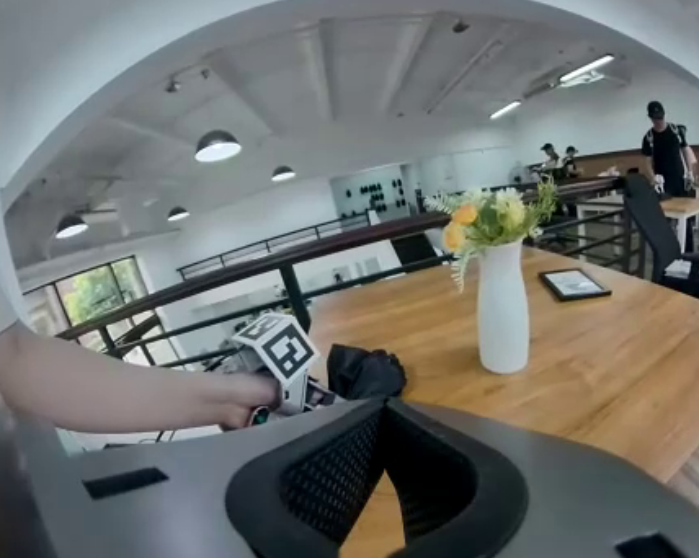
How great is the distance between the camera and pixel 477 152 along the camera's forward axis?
573.6cm

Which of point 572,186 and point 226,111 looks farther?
point 226,111

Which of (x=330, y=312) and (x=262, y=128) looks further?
(x=262, y=128)

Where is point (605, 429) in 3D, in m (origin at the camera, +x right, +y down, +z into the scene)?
(0.320, 0.206, 0.187)

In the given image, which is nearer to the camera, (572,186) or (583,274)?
(583,274)

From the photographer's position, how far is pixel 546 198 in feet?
0.760

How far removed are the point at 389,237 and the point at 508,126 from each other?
24.328 feet

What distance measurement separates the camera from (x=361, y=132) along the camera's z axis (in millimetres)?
5588

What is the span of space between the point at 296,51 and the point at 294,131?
266.5cm

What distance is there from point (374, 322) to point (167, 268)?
7336 millimetres

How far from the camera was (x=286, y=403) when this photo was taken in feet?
0.942

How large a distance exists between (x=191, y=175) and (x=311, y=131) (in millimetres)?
3207

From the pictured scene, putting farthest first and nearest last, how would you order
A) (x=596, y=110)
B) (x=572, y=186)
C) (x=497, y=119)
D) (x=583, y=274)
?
(x=497, y=119) → (x=596, y=110) → (x=572, y=186) → (x=583, y=274)

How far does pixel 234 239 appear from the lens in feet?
20.921

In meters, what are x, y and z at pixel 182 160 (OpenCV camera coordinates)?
(-3.690, -2.473, 4.690)

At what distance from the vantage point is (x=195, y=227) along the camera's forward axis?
6.184 m

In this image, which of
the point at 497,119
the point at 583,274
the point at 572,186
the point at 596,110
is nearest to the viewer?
the point at 583,274

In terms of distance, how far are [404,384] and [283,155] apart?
6410 millimetres

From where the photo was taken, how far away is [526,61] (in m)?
2.886

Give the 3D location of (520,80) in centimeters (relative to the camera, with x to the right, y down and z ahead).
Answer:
(349.2, -437.5, 363.0)

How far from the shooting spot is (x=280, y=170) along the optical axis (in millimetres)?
4988

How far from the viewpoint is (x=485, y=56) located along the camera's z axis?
2.923 m

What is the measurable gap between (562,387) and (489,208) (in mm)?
311
